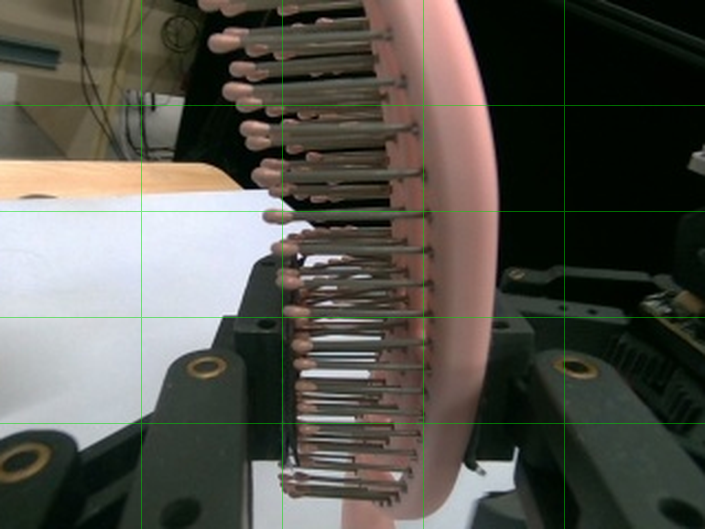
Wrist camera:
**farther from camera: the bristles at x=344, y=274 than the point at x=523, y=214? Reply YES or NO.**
NO

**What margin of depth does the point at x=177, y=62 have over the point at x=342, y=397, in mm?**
1442 mm

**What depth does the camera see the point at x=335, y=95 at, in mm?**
77 mm

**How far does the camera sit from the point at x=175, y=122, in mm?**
1919 mm

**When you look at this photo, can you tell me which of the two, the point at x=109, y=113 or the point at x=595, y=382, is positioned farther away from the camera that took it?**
The point at x=109, y=113

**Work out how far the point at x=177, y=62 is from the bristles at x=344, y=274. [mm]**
1694 mm

